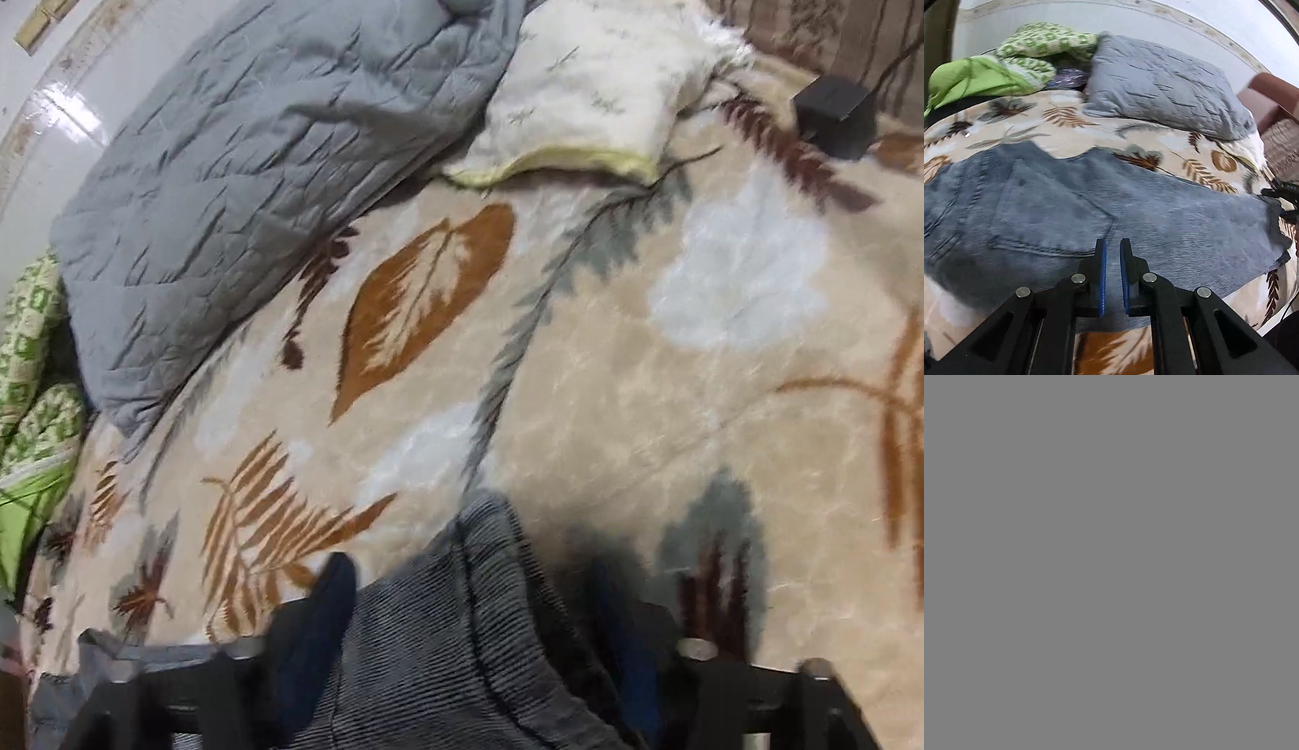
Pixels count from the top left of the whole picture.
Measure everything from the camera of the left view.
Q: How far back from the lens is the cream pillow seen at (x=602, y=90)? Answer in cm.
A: 22.7
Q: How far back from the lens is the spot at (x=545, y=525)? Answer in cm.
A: 14.7
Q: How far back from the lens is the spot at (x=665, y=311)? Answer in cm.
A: 17.4
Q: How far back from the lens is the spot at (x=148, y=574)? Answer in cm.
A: 27.7
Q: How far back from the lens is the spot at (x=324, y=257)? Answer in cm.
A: 37.4
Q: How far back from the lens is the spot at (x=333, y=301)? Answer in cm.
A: 32.9
